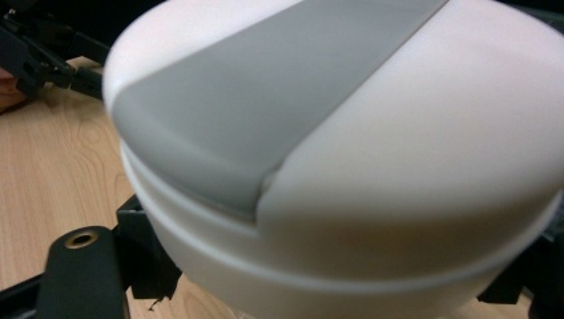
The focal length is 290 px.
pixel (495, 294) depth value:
75 millimeters
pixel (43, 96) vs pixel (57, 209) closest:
Pixel (57, 209)
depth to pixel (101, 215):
198 millimeters
